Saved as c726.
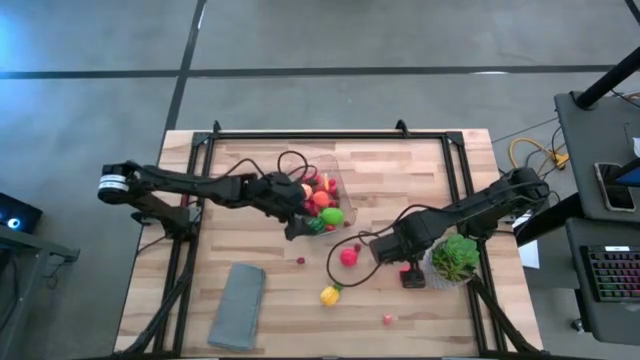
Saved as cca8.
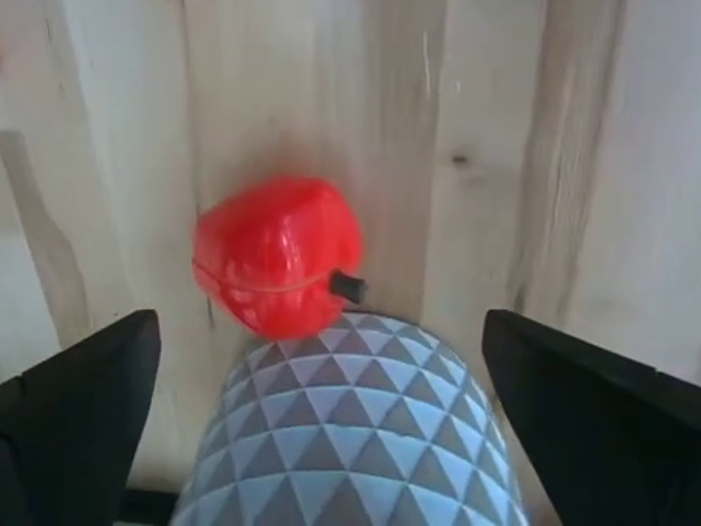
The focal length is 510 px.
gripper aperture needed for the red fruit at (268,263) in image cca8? 5.6 centimeters.
